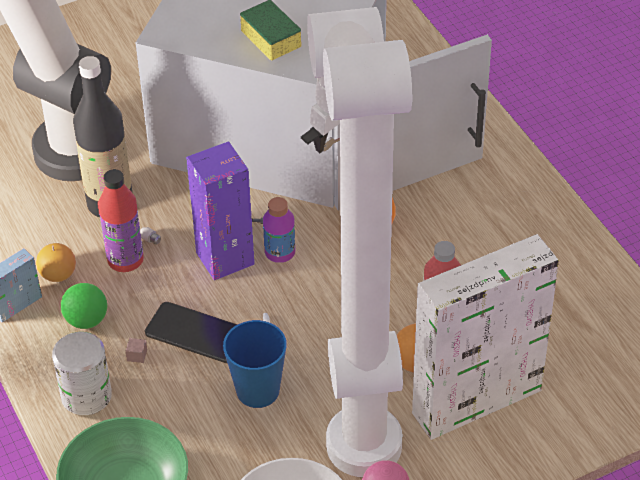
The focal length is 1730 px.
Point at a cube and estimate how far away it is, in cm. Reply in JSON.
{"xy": [136, 350], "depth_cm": 256.4}
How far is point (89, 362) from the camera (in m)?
2.44
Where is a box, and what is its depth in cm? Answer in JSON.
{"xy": [482, 335], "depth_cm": 235.6}
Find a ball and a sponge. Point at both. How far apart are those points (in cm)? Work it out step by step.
Ball: at (84, 305), depth ≈ 257.7 cm
Sponge: at (270, 29), depth ≈ 262.8 cm
Offset across the image ≈ 50.0 cm
Depth offset = 262.8 - 257.7 = 5.1 cm
Distance = √(offset across the image² + depth offset²) = √(50.0² + 5.1²) = 50.3 cm
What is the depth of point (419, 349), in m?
2.38
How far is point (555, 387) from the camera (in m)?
2.54
